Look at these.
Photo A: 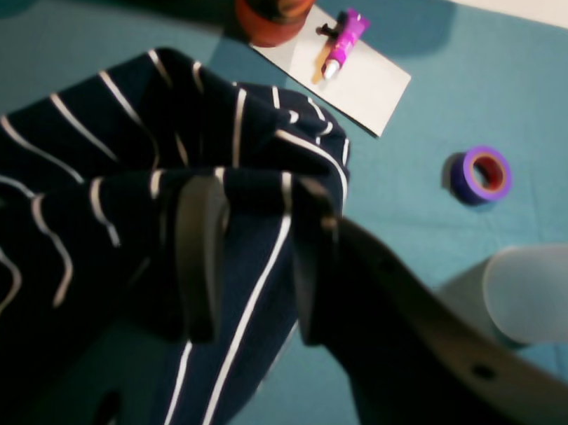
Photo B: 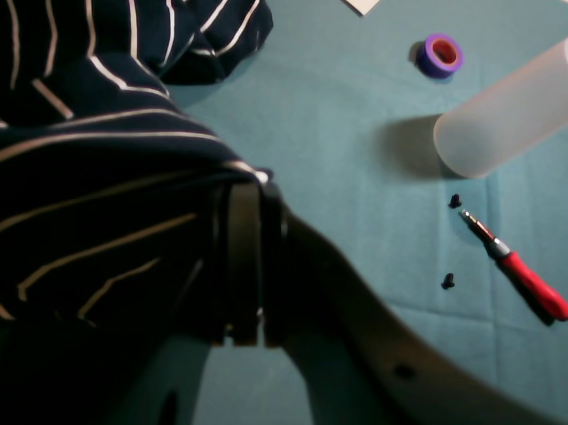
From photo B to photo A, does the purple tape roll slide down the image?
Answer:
yes
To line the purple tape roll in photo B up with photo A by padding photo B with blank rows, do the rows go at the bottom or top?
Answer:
top
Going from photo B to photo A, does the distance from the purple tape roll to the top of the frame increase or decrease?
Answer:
increase
